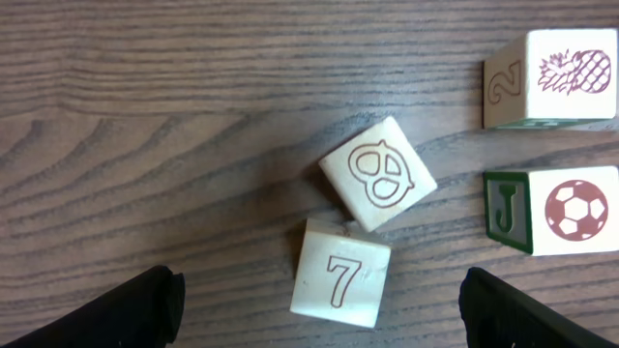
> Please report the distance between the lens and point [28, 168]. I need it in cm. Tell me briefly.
From the lens, point [28, 168] is about 13.9 centimeters away.
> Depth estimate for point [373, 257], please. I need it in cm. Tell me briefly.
The estimated depth of point [373, 257] from the camera is 10.7 centimeters.
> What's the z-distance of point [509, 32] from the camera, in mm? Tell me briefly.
From the viewpoint of this photo, point [509, 32] is 135 millimeters away.
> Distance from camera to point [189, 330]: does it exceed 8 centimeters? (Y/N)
Y
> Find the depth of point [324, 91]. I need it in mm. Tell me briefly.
Point [324, 91] has a depth from the camera of 137 millimeters.
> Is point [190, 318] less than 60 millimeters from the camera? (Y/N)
N
